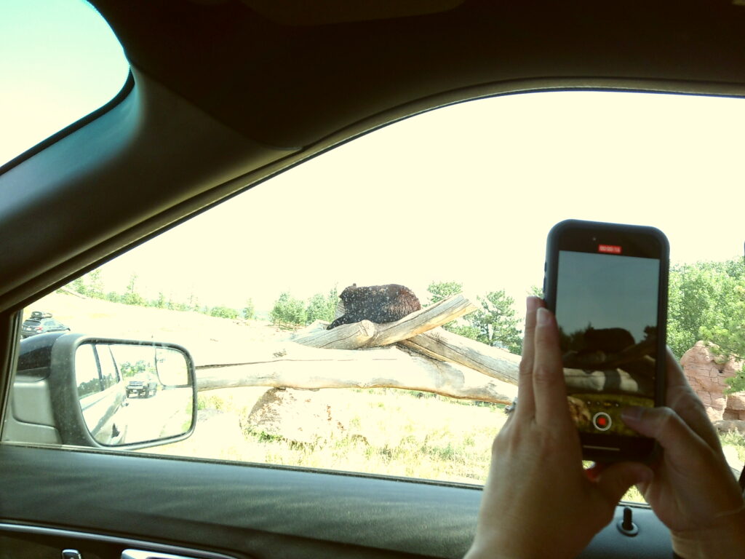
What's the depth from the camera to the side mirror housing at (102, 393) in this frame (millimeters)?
1380 mm.

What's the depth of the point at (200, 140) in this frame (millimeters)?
1186 mm.

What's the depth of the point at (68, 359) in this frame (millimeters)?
1346 mm.

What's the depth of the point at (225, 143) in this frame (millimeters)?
1197 mm.

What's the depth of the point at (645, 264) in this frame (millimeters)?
980 mm.

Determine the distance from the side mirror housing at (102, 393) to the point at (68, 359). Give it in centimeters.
7.4 cm.

